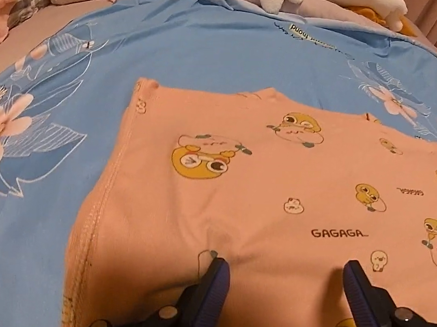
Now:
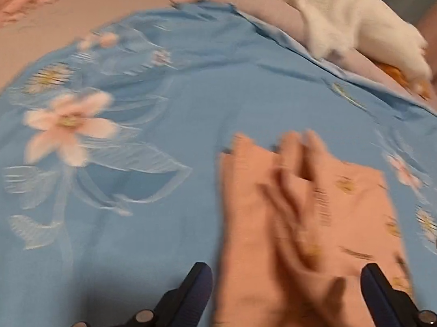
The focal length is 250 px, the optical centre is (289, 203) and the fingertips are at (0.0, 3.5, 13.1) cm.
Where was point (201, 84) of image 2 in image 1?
[120, 57]
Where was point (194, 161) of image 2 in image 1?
[96, 127]
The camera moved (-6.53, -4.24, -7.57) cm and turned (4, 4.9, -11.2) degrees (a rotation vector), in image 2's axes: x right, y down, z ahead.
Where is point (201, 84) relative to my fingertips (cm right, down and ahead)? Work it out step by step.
In image 1: (120, 57)
Lens distortion: too large to triangulate
Depth by eye ≈ 27.5 cm
Right of the camera ≈ -11.0 cm
Down from the camera ≈ -14.9 cm
From the fingertips = (right, down, depth) − fingertips = (-11.0, -14.9, 27.5) − (0.0, 3.5, 13.1) = (-11.0, -18.4, 14.4) cm
Would closing now pinch that exact spot? no
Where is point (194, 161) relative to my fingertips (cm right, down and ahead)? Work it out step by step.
In image 1: (96, 127)
Lens distortion: too large to triangulate
Depth by eye ≈ 21.2 cm
Right of the camera ≈ -8.5 cm
Down from the camera ≈ -3.7 cm
From the fingertips = (right, down, depth) − fingertips = (-8.5, -3.7, 21.2) − (0.0, 3.5, 13.1) = (-8.5, -7.2, 8.1) cm
Would closing now pinch that exact spot? no
